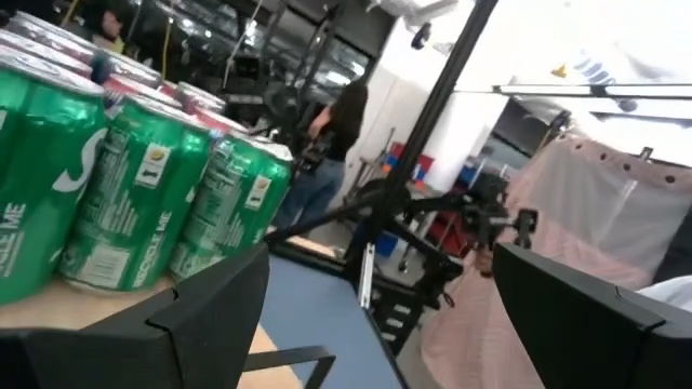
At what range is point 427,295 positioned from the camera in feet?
3.384

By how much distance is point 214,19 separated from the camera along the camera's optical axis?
128.27 inches

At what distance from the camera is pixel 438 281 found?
39.48 inches

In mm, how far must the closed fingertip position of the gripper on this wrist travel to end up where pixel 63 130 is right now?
163

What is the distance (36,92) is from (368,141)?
4.503 m

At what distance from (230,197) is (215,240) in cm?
3.6

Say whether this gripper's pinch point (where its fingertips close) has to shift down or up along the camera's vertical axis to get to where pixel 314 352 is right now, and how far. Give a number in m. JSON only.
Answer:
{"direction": "down", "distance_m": 0.078}

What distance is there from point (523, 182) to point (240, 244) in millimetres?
2943

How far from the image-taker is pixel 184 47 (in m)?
3.246

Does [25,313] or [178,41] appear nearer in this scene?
[25,313]

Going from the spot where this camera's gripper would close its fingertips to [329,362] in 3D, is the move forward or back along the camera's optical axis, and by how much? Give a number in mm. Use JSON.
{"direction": "forward", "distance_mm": 116}

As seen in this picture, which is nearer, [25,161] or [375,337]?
[25,161]

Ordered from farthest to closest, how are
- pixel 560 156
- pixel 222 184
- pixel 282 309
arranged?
pixel 560 156, pixel 282 309, pixel 222 184

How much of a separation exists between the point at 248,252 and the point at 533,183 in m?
2.996

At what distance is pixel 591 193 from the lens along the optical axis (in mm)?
2260

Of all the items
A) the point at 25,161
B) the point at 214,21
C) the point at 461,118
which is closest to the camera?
the point at 25,161

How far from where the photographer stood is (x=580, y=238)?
2223 millimetres

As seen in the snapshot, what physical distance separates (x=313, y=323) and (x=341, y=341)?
0.063 meters

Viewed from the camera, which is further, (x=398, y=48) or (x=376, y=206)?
(x=398, y=48)

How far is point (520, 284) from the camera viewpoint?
92mm

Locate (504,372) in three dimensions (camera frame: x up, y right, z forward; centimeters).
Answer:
(-114.8, 102.0, 228.9)

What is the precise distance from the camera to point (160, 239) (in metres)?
0.230

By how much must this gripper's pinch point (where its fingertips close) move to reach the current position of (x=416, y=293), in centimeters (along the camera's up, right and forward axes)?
(-25.9, 18.6, 91.5)

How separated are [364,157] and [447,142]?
5.613 feet

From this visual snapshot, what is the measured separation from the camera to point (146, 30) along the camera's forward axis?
314.4 centimetres

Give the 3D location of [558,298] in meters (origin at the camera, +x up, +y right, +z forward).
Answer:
(-0.023, 0.047, 0.078)

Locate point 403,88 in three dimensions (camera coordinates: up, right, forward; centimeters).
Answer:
(141.6, 69.3, 448.4)
